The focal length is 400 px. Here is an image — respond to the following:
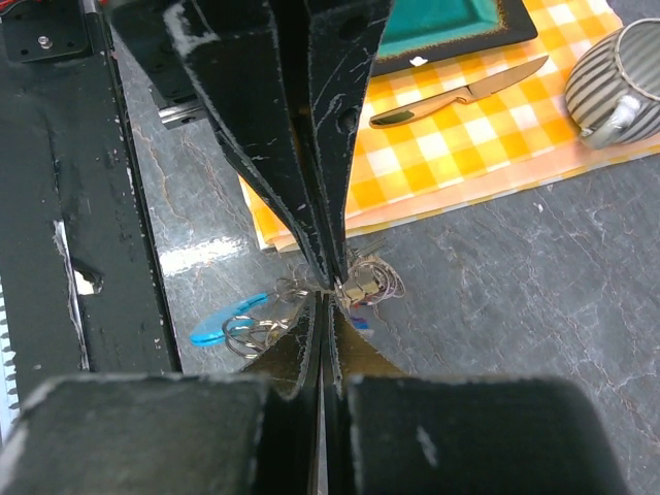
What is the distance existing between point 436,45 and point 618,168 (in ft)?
0.724

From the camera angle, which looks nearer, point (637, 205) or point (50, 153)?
point (50, 153)

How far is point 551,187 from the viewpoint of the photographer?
39.0 centimetres

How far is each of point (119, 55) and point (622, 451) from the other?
22.58 inches

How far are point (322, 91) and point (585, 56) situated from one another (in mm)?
388

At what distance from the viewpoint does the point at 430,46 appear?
15.61 inches

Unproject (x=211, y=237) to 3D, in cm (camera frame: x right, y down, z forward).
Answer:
(-10.0, -0.9, 34.7)

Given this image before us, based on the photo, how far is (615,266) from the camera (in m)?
0.375

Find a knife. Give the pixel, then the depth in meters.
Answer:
(454,98), 0.399 meters

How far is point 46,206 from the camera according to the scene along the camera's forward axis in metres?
0.338

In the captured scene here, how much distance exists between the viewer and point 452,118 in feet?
1.292

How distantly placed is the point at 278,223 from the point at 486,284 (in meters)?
0.191

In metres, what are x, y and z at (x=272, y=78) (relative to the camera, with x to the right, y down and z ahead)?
(-0.013, -0.041, 0.097)

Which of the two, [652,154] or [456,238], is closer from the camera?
[456,238]

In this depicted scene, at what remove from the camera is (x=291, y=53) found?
0.100 m

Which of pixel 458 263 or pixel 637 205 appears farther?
pixel 637 205

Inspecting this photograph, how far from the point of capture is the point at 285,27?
0.096 metres

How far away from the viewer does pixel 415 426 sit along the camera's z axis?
32 millimetres
